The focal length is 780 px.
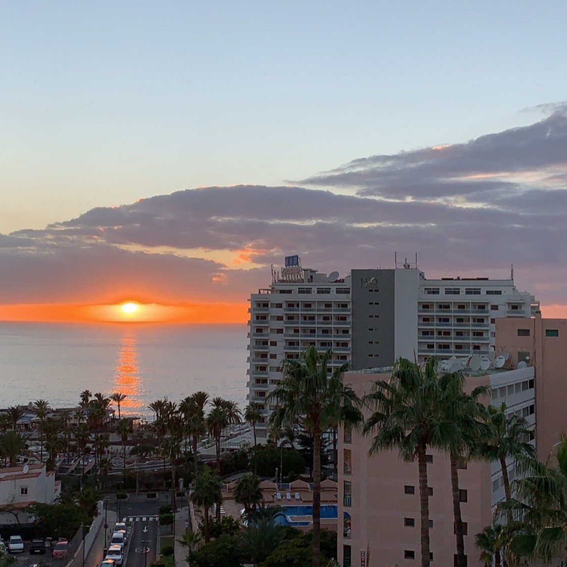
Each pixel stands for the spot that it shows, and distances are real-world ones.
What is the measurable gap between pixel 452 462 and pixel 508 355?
24.6 metres

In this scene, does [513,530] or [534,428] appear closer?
[513,530]

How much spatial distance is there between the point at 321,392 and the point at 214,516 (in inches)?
1611

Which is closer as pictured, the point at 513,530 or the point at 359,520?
the point at 513,530

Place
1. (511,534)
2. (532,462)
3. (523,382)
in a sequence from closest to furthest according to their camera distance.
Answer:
1. (532,462)
2. (511,534)
3. (523,382)

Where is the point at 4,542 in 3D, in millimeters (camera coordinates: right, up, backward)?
(-24956, -23123, -70052)

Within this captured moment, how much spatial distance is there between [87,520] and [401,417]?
50.0m

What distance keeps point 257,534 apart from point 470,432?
998 inches

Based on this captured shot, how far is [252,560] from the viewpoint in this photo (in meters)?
53.5

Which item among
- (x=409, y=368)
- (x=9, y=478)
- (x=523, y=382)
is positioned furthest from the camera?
(x=9, y=478)

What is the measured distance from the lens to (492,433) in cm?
3738

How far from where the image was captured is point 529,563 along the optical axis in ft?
72.5

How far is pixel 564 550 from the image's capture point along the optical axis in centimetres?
2108

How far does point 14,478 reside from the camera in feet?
249

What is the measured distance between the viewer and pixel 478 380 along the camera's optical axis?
152 feet

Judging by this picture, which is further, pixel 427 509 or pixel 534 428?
pixel 534 428

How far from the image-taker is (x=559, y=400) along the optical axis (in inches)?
2276

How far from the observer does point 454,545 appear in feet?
148

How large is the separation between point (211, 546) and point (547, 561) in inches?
1450

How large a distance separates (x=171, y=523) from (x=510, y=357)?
35.2 metres

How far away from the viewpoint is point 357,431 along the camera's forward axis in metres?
47.3

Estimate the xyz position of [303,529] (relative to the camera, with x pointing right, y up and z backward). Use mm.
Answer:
(1728, -20836, -66488)

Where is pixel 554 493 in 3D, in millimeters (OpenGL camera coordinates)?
(7017, -5455, -20316)
